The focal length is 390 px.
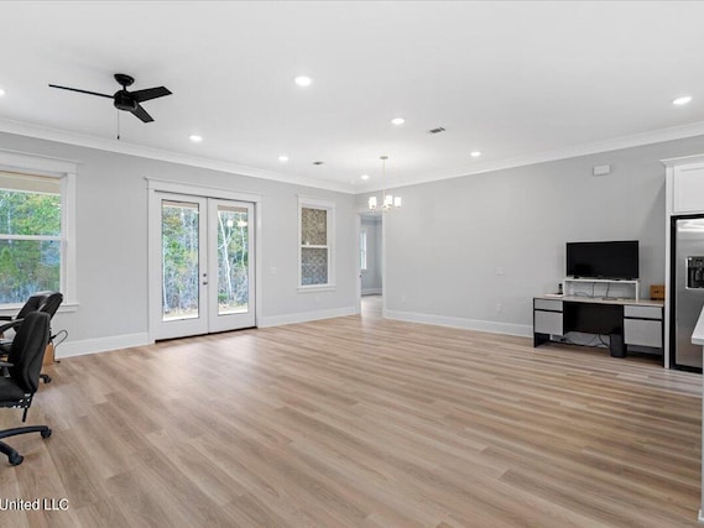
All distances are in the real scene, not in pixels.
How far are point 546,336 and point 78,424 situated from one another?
5852 millimetres

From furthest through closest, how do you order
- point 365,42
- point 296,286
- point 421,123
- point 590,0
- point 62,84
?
point 296,286, point 421,123, point 62,84, point 365,42, point 590,0

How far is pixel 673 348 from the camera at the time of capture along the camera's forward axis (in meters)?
4.58

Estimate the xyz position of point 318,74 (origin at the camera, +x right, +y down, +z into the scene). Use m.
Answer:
(-0.30, -1.72, 3.55)

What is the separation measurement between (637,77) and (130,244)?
21.4ft

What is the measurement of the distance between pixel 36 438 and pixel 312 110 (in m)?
3.86

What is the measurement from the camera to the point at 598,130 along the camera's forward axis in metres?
5.07

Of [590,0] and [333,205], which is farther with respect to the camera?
[333,205]

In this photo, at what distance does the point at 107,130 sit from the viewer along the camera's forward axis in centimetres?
512

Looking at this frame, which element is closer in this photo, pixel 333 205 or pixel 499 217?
pixel 499 217

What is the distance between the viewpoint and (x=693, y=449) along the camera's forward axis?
2.54 meters

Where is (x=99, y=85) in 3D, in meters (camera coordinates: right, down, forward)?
(-2.45, -1.73, 3.82)

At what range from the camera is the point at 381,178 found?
813cm

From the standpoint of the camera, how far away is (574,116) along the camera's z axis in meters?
4.59

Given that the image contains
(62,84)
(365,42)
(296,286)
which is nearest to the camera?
(365,42)

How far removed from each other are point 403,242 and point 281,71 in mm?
5150

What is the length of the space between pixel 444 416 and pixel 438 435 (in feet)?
1.24

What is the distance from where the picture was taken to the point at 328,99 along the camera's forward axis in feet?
13.4

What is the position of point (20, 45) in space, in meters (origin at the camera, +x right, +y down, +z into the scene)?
(-2.60, -1.72, 3.09)

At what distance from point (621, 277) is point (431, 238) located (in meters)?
3.29

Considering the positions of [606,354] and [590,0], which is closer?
[590,0]

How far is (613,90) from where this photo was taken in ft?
12.7

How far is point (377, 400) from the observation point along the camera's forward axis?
3562mm
